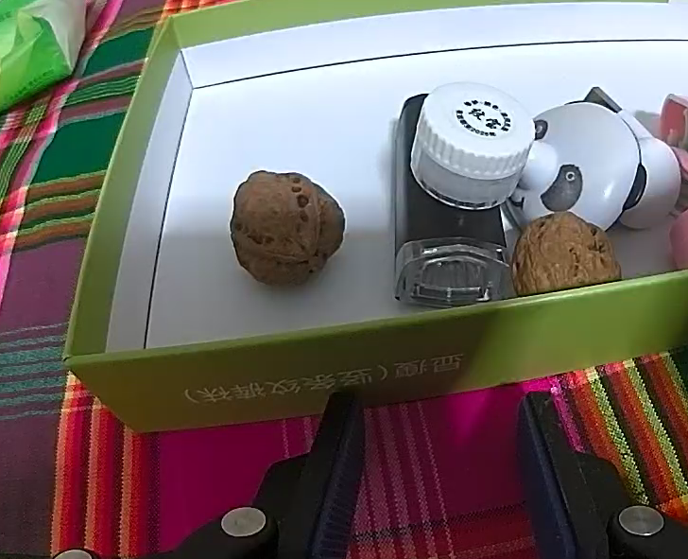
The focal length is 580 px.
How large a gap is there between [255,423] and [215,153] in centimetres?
10.1

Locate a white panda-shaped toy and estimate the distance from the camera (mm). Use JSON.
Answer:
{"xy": [592, 174], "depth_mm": 133}

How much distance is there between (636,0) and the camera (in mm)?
196

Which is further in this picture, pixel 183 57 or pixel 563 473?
pixel 183 57

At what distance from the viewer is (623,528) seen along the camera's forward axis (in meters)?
0.072

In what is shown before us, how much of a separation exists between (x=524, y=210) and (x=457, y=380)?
50 mm

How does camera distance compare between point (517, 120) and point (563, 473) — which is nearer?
point (563, 473)

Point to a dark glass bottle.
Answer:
(450,245)

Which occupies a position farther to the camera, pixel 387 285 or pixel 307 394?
pixel 387 285

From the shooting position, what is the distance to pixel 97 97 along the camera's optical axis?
9.32 inches

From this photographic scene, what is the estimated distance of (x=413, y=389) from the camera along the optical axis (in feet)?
0.413

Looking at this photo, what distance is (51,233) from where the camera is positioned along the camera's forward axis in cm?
18.5

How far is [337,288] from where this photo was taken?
6.02 inches

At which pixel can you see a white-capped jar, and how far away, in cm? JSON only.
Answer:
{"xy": [469, 146], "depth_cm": 12.0}

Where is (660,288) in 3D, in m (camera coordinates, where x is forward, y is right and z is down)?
(0.103, 0.062, 0.002)

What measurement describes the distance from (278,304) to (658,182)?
10.6 cm

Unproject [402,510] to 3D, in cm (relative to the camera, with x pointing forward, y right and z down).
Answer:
(11.6, 1.1, 4.9)

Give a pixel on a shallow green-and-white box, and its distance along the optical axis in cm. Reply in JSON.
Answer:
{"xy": [346, 368], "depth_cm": 11.5}

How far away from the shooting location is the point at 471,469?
11.9cm

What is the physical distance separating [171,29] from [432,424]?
16.6 cm

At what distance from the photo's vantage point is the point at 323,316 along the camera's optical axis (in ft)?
0.485
